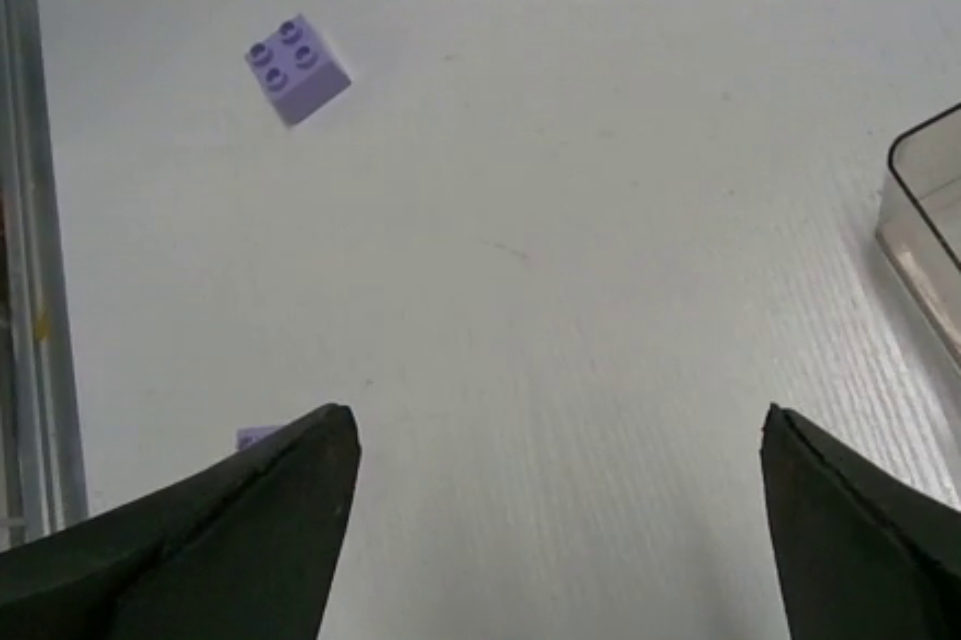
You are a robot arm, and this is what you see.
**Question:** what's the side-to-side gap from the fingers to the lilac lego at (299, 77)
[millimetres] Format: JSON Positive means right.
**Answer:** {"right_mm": -122}

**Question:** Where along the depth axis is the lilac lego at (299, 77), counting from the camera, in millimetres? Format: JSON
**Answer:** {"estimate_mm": 366}

